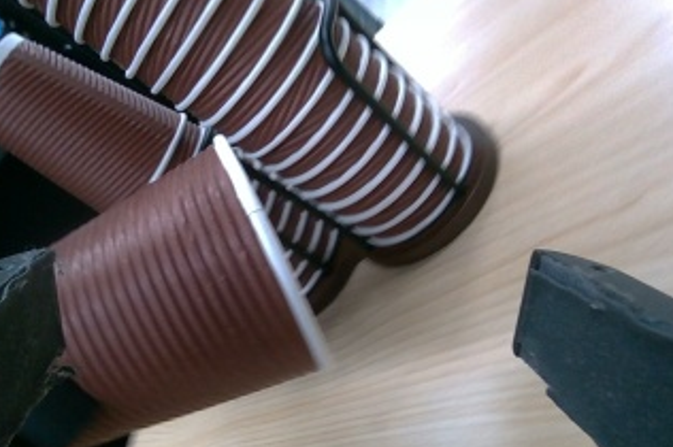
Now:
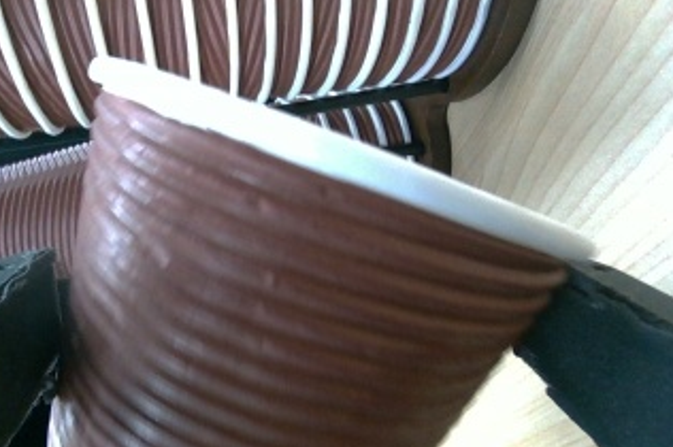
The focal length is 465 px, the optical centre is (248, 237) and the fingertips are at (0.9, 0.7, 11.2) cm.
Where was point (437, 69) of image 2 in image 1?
[377, 236]
